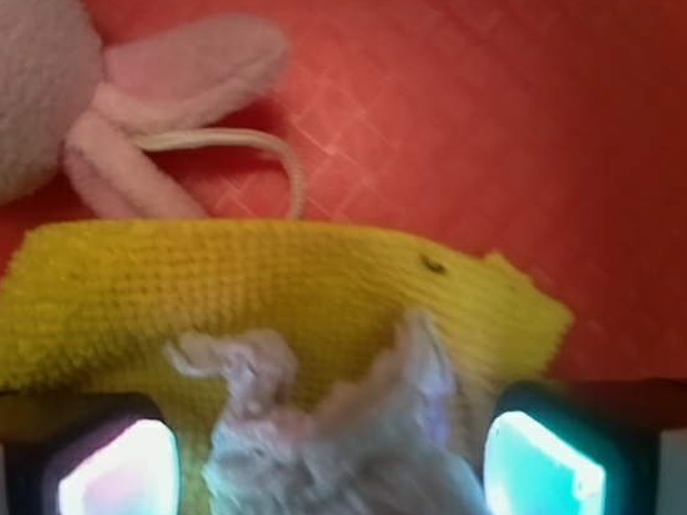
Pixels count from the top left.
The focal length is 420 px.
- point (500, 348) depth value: 67 millimetres.
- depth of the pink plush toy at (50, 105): 51 millimetres.
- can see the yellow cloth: Yes.
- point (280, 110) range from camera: 72 millimetres.
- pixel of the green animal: Not found.
